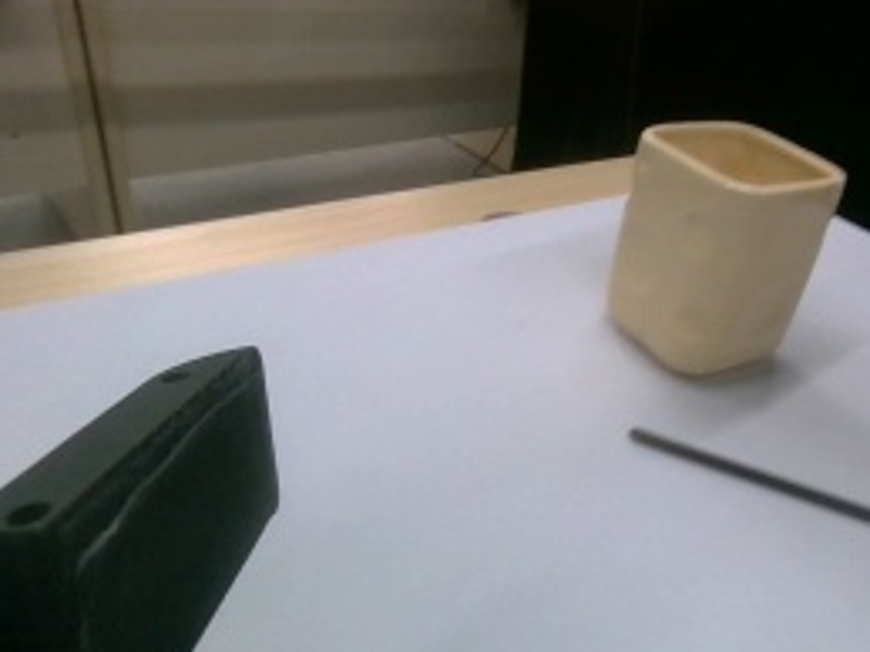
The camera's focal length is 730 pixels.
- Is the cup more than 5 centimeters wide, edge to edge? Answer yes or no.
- Yes.
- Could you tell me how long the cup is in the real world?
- Approximately 13.9 centimeters.
